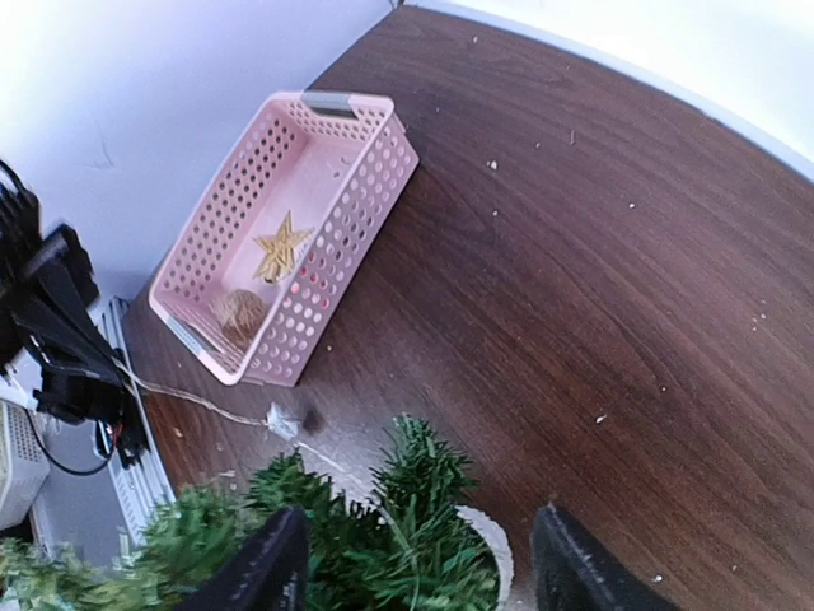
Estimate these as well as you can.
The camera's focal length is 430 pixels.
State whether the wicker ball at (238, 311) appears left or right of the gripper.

left

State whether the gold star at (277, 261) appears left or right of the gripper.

left

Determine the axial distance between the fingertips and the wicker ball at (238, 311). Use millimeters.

approximately 313 mm

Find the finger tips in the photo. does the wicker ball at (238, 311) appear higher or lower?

higher

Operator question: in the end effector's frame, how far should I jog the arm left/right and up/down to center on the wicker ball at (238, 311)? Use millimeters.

180 mm left and 87 mm down

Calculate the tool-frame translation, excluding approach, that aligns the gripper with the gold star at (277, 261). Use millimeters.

156 mm left and 59 mm down

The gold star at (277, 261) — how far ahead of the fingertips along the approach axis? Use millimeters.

approximately 388 mm

